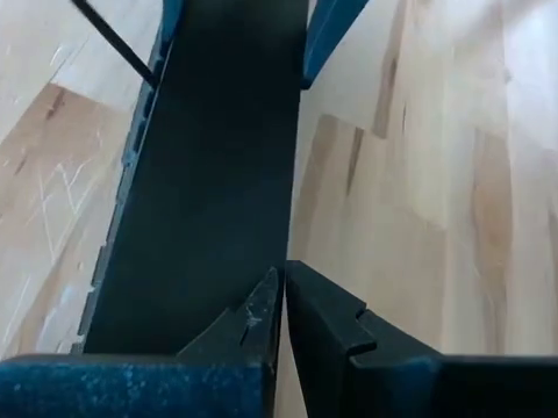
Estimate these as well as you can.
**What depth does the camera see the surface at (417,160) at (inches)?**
Close to 9.1 in.

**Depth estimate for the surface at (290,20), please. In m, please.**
Its depth is about 0.146 m.

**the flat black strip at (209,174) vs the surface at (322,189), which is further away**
Farther: the surface at (322,189)

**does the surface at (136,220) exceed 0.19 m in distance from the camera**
no

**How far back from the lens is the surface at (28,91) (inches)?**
It's about 6.3 in away.

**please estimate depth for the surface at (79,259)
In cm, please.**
Close to 14.2 cm.

